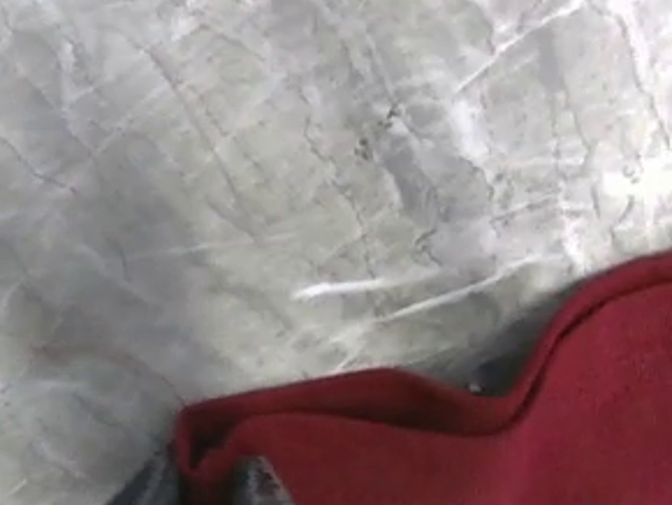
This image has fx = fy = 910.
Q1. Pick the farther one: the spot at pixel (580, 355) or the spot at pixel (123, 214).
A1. spot at pixel (580, 355)

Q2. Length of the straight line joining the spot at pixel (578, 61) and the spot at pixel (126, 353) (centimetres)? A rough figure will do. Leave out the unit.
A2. 8

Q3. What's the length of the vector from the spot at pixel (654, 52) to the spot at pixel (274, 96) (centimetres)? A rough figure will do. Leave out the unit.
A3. 6

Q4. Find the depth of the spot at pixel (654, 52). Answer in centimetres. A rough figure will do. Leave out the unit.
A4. 15

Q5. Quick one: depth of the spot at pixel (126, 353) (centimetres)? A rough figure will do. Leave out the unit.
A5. 14

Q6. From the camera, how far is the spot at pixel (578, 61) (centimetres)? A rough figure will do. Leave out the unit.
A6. 15

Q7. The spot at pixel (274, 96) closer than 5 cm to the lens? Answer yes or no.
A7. No.

